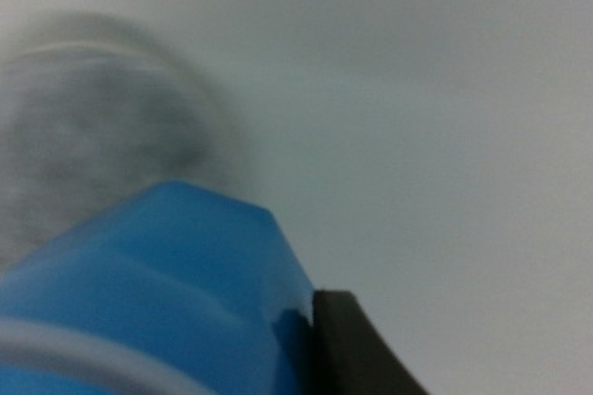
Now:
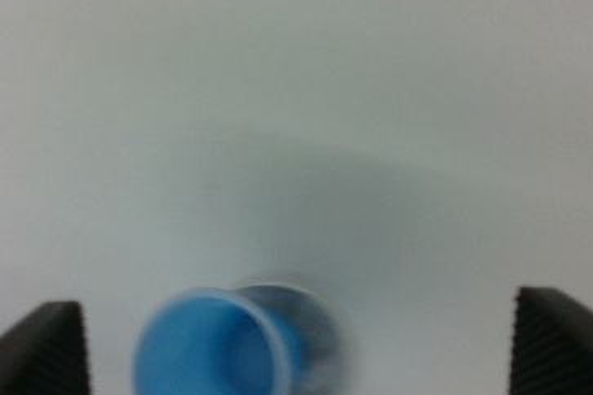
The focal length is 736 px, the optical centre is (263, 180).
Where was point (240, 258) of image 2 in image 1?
out of view
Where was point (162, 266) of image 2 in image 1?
out of view
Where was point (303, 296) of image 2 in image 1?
[130, 35]
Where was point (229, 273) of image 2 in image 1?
out of view
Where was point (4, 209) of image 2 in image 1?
out of view
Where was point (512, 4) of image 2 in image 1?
out of view
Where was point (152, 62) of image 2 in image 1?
out of view
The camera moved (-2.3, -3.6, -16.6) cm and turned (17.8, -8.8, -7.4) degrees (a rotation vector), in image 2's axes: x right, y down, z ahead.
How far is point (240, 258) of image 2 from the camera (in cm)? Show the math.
In image 1: out of view, so can't triangulate
Estimated depth: about 37.6 cm
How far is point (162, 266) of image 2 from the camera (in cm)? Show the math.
In image 1: out of view, so can't triangulate
Estimated depth: about 38.7 cm
